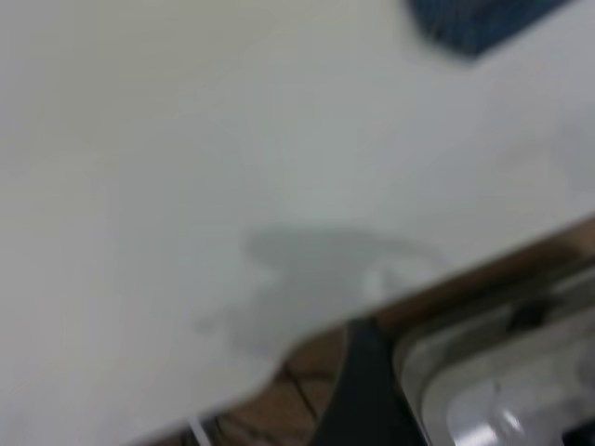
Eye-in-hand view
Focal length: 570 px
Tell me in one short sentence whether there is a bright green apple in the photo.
No, there is no bright green apple in view.
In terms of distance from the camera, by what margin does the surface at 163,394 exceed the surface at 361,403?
317mm
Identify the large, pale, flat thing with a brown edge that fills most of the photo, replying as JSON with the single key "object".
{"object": "table"}
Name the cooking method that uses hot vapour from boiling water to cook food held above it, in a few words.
Steaming
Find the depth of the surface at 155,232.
422mm
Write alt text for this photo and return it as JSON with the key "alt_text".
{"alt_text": "Blurry view of a white tabletop with a soft grey shadow, a dark blue item at the top edge, and a grey rounded object beyond the brown table edge."}
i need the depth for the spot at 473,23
438mm
